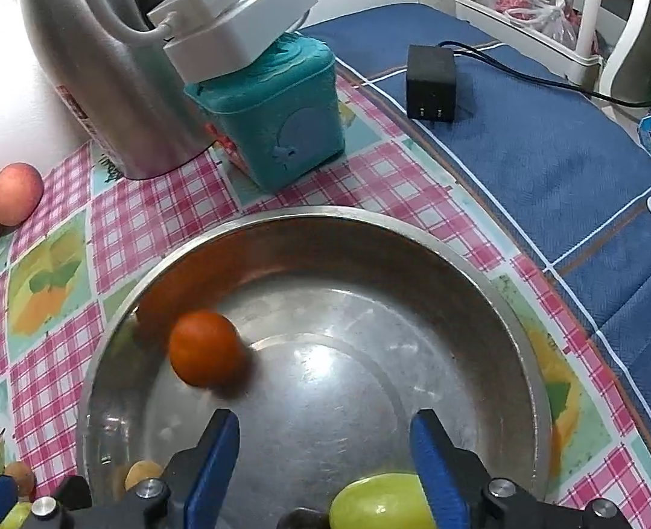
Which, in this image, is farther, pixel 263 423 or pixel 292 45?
pixel 292 45

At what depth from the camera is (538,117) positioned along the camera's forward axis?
26.0cm

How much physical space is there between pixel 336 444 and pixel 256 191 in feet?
0.583

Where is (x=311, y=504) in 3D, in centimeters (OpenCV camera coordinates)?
(-0.7, 11.5, 15.2)

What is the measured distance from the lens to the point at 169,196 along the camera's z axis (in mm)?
275

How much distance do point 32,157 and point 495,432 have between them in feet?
1.726

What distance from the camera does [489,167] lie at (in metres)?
0.237

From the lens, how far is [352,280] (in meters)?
0.201

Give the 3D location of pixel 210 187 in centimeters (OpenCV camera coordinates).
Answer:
(-8.7, -6.0, 27.0)

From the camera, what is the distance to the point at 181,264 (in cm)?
19.7

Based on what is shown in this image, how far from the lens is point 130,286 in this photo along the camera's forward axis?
0.236 m

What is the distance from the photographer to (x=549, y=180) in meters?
0.225

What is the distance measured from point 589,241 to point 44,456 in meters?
0.404

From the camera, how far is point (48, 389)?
0.208m

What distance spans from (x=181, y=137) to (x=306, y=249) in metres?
0.166

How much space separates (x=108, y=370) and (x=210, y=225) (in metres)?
0.121

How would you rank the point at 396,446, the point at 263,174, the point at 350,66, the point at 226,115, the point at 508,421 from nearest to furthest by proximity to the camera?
the point at 508,421, the point at 396,446, the point at 226,115, the point at 263,174, the point at 350,66

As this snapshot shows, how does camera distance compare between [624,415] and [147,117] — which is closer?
[624,415]

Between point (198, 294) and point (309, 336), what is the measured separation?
69 millimetres

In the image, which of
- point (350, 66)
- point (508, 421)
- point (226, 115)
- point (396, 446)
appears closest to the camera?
point (508, 421)

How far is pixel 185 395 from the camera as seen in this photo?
0.622ft

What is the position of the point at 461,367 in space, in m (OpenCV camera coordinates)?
(0.067, 0.049, 0.168)

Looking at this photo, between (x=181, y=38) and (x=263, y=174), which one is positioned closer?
(x=181, y=38)
